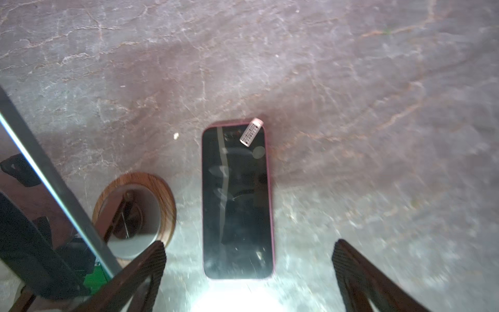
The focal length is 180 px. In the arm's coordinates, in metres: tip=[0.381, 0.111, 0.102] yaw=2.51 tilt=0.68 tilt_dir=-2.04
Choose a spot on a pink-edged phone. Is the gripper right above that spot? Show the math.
Pink-edged phone: pixel (237, 200)
Where the gripper would land: (255, 223)
Error right in the picture: about -0.018 m
Error up in the picture: about 0.021 m
Picture right, in the arm's axes = (cos(yaw), sin(yaw)) = (cos(2.51), sin(2.51)) = (-0.807, 0.590)
Picture up, in the arm's axes = (-sin(yaw), cos(yaw)) = (-0.590, -0.807)
Move = error right * picture right + error up * picture up = -0.018 * (-0.807, 0.590) + 0.021 * (-0.590, -0.807) = (0.002, -0.028) m
Target = tip + move = (0.381, 0.111) + (0.002, -0.028) = (0.383, 0.083) m
Length of the move = sqrt(0.002^2 + (-0.028)^2) = 0.028 m
Lined up (within 0.02 m)? 0.028 >= 0.02, so no
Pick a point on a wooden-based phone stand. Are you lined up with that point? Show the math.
Wooden-based phone stand: pixel (135, 210)
Where the gripper would land: (255, 223)
Error right in the picture: about -0.126 m
Error up in the picture: about 0.011 m
Picture right, in the arm's axes = (cos(yaw), sin(yaw)) = (cos(2.51), sin(2.51)) = (-0.807, 0.590)
Picture up, in the arm's axes = (-sin(yaw), cos(yaw)) = (-0.590, -0.807)
Move = error right * picture right + error up * picture up = -0.126 * (-0.807, 0.590) + 0.011 * (-0.590, -0.807) = (0.095, -0.083) m
Target = tip + move = (0.381, 0.111) + (0.095, -0.083) = (0.476, 0.028) m
Length of the move = sqrt(0.095^2 + (-0.083)^2) = 0.126 m
Lined up (within 0.02 m)? 0.126 >= 0.02, so no
